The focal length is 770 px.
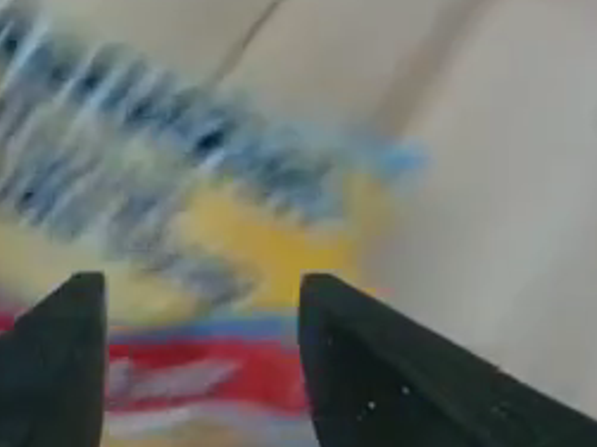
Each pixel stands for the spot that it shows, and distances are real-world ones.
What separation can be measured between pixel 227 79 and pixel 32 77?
0.06m

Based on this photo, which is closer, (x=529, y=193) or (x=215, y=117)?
(x=215, y=117)

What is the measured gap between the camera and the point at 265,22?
180 millimetres

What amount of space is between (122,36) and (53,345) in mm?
102

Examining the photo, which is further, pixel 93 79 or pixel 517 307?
pixel 517 307

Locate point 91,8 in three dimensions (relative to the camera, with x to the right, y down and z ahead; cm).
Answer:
(-4.5, -4.7, 16.2)

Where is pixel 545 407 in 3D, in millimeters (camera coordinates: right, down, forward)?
(21, 16, 75)

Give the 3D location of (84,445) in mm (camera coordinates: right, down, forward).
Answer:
(-24, 25, 84)

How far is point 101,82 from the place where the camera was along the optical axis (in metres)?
0.13

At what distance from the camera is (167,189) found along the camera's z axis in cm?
13.0

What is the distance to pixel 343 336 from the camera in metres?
0.09

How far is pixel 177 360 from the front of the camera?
4.99 inches

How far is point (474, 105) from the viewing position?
20.2 cm

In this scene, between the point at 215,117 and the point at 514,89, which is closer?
the point at 215,117

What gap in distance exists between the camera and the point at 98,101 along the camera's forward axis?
4.99 inches

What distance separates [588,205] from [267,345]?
0.11 meters

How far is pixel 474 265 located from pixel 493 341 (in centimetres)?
1.8

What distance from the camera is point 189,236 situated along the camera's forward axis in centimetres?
13.0

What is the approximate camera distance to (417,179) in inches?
7.62

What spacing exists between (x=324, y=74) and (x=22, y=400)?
133 millimetres
